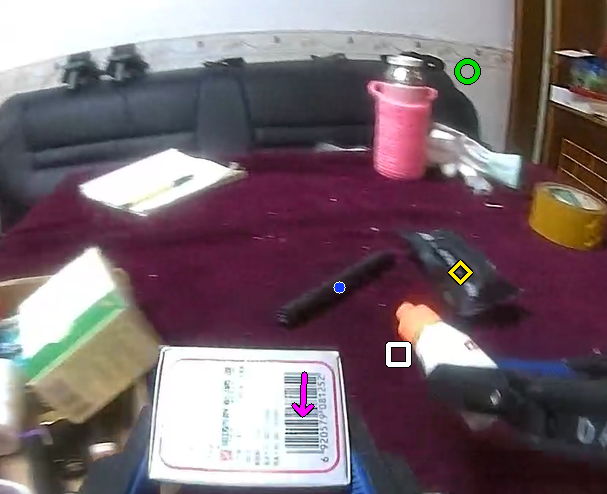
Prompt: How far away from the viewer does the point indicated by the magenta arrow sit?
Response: 0.097 meters

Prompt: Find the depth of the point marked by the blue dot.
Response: 0.382 meters

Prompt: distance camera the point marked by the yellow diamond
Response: 0.367 meters

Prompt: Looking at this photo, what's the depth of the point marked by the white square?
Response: 0.316 meters

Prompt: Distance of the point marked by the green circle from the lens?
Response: 1.798 meters

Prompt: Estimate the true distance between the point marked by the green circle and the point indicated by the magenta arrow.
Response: 2.030 meters

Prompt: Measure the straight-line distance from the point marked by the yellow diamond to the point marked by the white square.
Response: 0.100 meters

